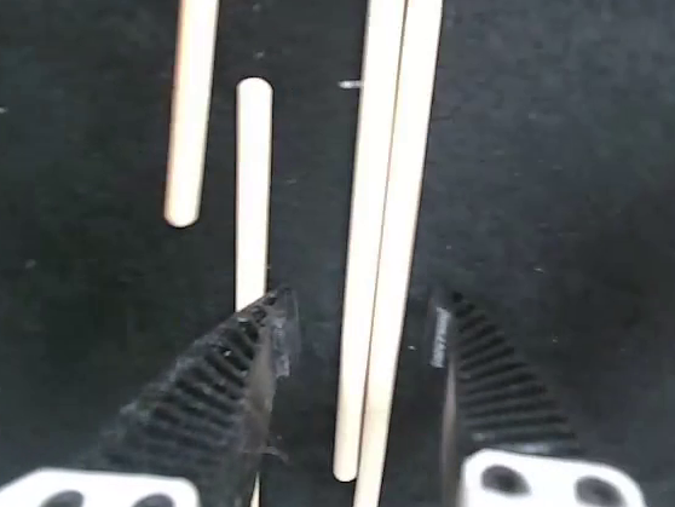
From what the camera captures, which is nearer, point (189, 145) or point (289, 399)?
point (189, 145)

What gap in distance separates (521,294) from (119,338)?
85 millimetres

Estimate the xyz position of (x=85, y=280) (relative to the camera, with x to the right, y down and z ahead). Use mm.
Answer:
(-51, 5, 111)

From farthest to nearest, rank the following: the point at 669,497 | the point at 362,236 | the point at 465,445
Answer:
the point at 669,497 → the point at 362,236 → the point at 465,445

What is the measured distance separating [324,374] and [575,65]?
0.08 metres

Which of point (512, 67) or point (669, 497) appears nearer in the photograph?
point (512, 67)

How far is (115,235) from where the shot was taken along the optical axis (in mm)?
107

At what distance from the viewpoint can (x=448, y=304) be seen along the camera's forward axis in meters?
0.11

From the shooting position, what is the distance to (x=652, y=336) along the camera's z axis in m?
0.12

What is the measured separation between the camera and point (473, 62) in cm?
9.4

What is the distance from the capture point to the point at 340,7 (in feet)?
0.29

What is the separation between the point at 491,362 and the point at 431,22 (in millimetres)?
60

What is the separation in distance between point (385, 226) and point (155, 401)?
2.03 inches

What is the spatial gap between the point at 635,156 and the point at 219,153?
0.08m

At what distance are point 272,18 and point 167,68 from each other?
20mm

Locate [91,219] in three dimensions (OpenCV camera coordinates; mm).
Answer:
(-47, -7, 106)

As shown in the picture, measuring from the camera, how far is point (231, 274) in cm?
11.1

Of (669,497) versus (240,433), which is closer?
(240,433)

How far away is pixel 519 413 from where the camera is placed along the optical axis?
0.09 metres

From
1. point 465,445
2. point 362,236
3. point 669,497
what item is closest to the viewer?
point 465,445

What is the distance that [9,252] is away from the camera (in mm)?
108

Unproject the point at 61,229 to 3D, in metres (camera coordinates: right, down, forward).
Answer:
(-0.053, -0.005, 0.107)

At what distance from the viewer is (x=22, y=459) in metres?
0.13
